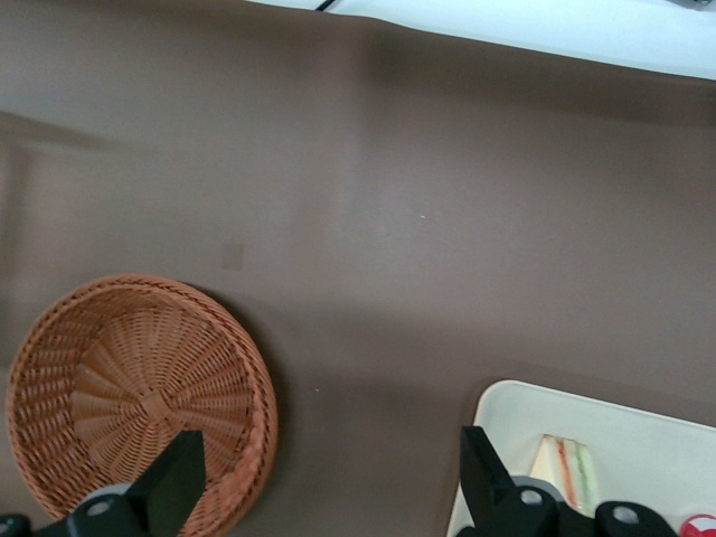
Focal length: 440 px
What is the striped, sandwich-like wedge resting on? A white tray
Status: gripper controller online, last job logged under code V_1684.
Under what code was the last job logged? The last job was logged under code V_1684.
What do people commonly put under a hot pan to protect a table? A trivet
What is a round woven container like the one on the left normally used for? Holding bread, fruit or small items
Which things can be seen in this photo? A round woven basket, a white tray with a sandwich-like wedge and a red and white item, and black gripper parts on a grey-brown surface.
Where along the depth axis is the empty basket at (134, 397), counting from the camera? Use a full sentence. The empty basket at (134, 397) has a depth from the camera of 0.494 metres.
Along the viewing direction, how far away is pixel (290, 208)? Use a full sentence. Relative to the camera, pixel (290, 208) sits at a depth of 0.486 metres.
